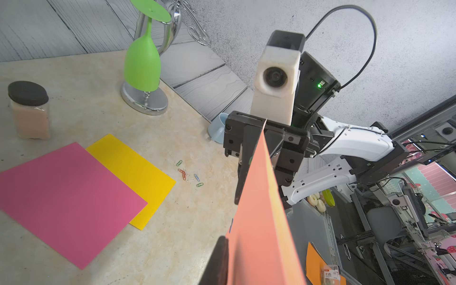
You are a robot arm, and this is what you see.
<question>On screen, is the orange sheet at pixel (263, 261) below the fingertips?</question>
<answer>Yes.</answer>
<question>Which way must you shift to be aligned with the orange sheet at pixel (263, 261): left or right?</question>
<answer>Right.</answer>
